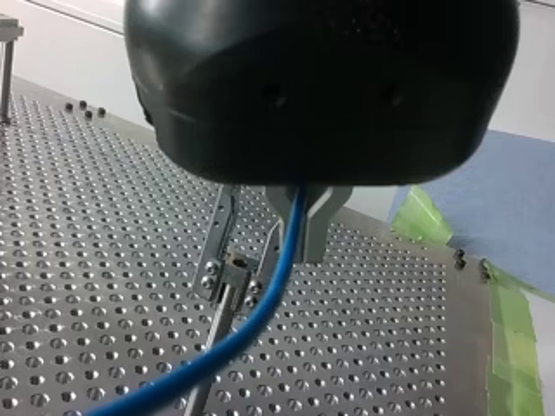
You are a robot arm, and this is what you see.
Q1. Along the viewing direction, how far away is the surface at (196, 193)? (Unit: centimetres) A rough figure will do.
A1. Approximately 57 cm.

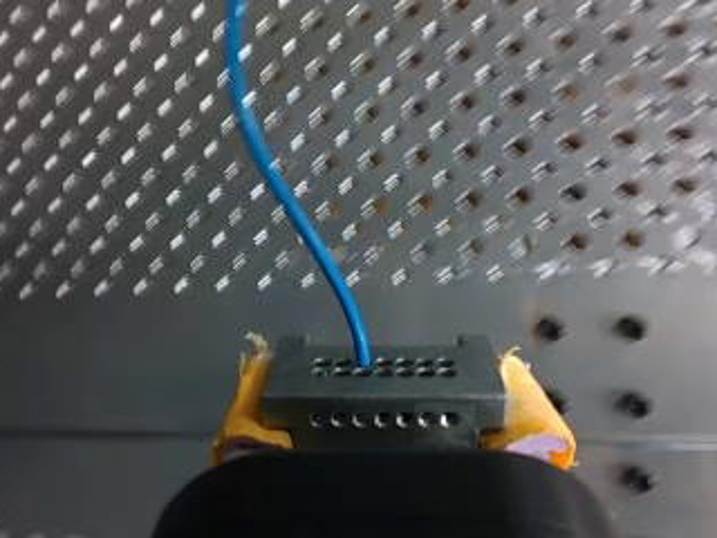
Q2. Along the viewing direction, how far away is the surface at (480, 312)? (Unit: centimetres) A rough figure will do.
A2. Approximately 27 cm.

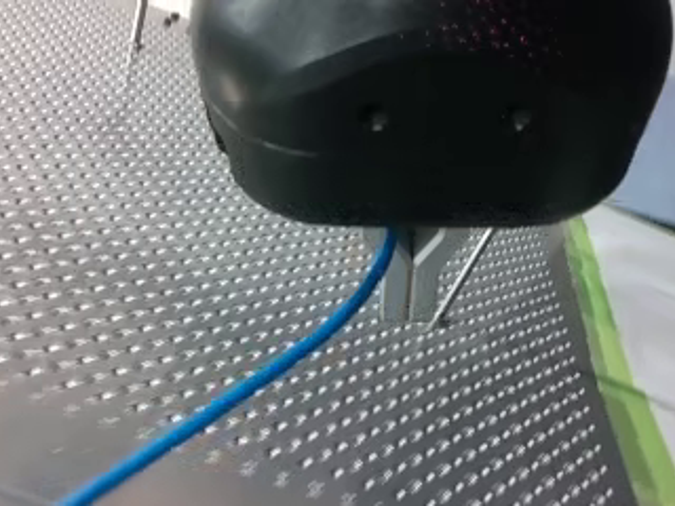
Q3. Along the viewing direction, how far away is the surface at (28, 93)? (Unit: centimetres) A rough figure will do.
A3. Approximately 59 cm.

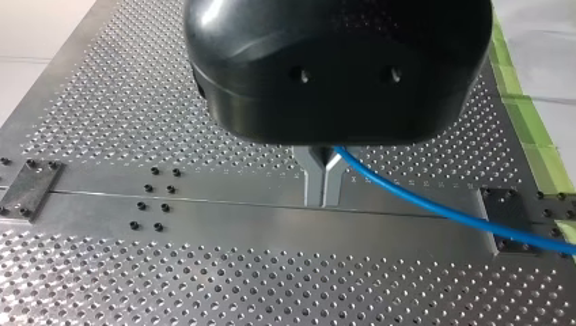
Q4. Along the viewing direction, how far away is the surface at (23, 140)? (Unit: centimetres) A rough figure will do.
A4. Approximately 61 cm.

